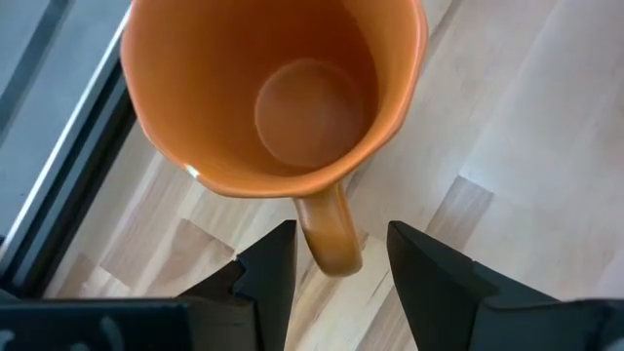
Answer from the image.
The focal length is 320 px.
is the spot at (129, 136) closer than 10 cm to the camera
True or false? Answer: false
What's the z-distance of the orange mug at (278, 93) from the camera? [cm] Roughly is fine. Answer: 16
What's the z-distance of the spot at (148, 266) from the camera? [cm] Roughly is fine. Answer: 21
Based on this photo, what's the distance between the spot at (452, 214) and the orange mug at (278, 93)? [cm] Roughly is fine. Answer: 12
